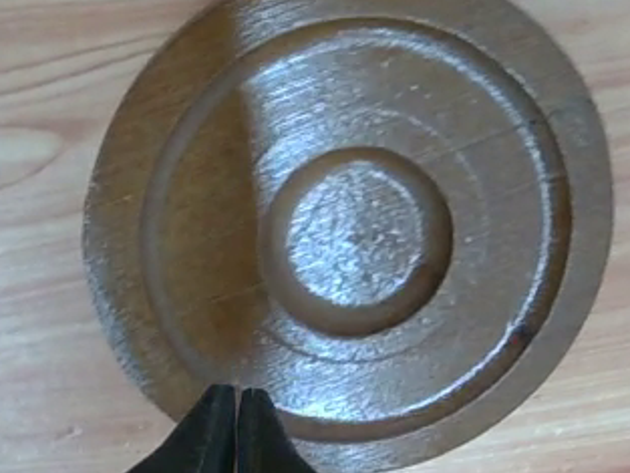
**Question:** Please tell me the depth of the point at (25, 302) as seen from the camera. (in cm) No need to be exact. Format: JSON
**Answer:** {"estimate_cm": 16}

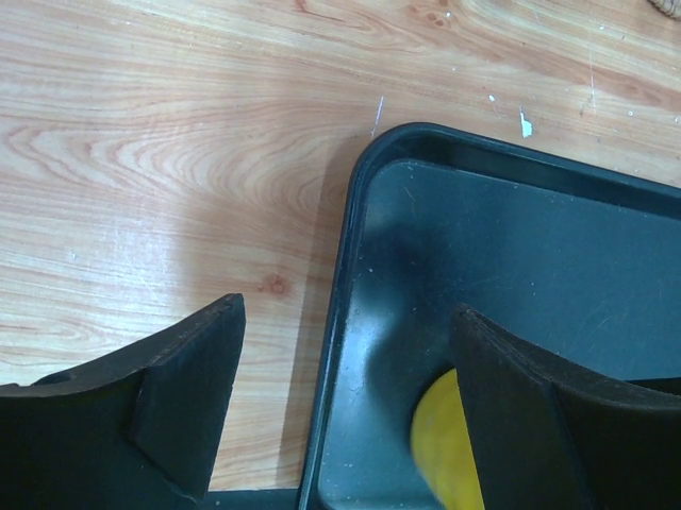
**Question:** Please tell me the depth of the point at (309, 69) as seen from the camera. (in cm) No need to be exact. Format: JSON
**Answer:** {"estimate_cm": 21}

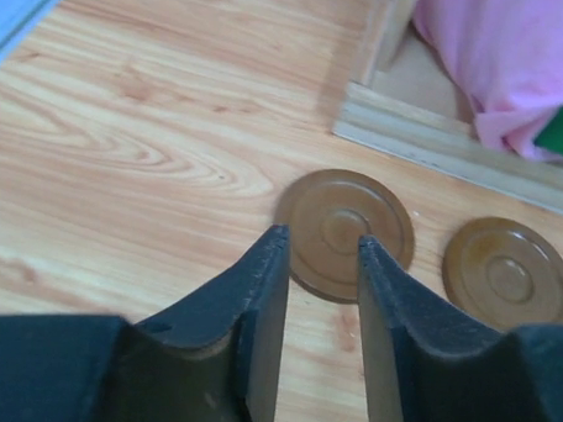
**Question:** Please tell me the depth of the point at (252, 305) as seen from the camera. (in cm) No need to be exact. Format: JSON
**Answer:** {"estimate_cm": 9}

